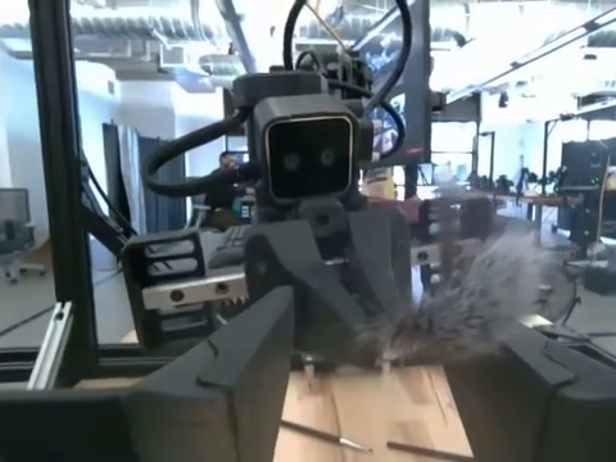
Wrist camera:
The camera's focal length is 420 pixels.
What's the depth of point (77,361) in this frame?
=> I'd estimate 55.6 cm.
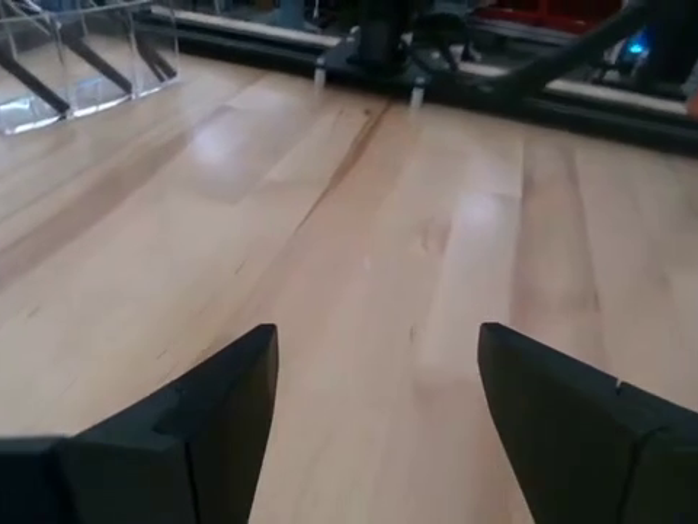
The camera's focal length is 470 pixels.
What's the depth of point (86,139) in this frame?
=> I'd estimate 36.4 cm.
